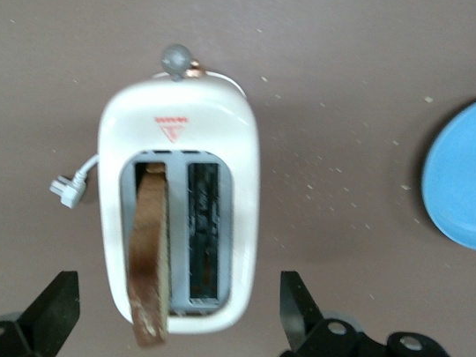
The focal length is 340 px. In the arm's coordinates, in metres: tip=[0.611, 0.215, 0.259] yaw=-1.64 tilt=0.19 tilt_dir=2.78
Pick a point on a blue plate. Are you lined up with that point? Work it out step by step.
Blue plate: at (452, 167)
Where the gripper would land: (197, 187)
Error right in the picture ≈ 0.301 m
Error up in the picture ≈ -0.031 m, ignoring height (the point only appears above the landing spot because of the viewpoint)
Picture right, in the arm's axes = (cos(yaw), sin(yaw)) = (cos(-1.64), sin(-1.64)) = (-0.069, -0.998)
Picture up, in the arm's axes = (-sin(yaw), cos(yaw)) = (0.998, -0.069)
Move = error right × picture right + error up × picture up = 0.301 × (-0.069, -0.998) + (-0.031) × (0.998, -0.069) = (-0.052, -0.298) m
New position = tip + move = (0.611, 0.215) + (-0.052, -0.298) = (0.559, -0.083) m
Distance to move = √((-0.052)² + (-0.298)²) = 0.303 m
Lined up (within 0.02 m)? 0.303 ≥ 0.02, so no
